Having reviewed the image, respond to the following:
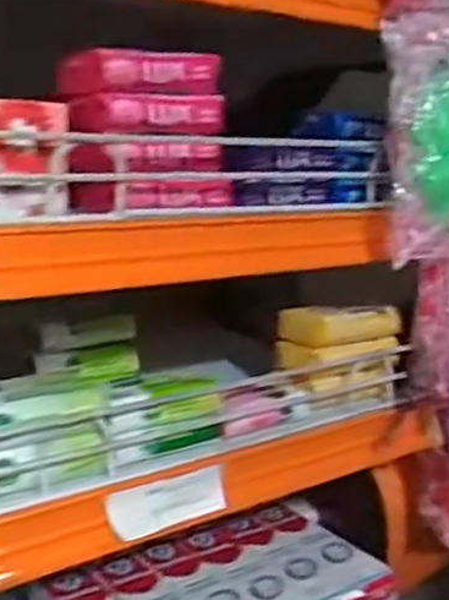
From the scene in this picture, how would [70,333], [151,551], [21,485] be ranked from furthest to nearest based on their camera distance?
1. [151,551]
2. [70,333]
3. [21,485]

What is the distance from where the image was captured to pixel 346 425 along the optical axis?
577mm

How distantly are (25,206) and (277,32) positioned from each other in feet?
1.64

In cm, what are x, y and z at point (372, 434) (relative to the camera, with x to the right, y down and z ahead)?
(10.7, 9.7, 60.0)

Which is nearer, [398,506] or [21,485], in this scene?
[21,485]

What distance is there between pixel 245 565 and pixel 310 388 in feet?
0.56

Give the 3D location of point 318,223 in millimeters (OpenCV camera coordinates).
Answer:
(63, -51, 552)

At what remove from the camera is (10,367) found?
2.087 feet

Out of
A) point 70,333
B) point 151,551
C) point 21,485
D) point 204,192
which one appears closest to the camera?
point 21,485

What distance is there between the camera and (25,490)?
45.0 centimetres

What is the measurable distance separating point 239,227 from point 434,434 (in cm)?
22.8

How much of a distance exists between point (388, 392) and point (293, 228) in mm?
158

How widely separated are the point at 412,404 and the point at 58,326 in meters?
0.26

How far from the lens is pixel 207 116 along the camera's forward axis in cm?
48.5

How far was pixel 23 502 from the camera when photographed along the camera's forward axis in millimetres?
449

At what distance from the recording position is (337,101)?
870mm

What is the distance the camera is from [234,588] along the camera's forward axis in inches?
24.88

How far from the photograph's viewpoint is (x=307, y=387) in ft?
1.94

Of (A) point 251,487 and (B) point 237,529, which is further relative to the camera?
(B) point 237,529

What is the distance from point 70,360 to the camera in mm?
573

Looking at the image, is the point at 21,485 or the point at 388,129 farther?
the point at 388,129

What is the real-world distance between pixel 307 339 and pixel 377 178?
127 millimetres

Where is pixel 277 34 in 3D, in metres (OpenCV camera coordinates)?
(0.054, -0.271, 0.837)
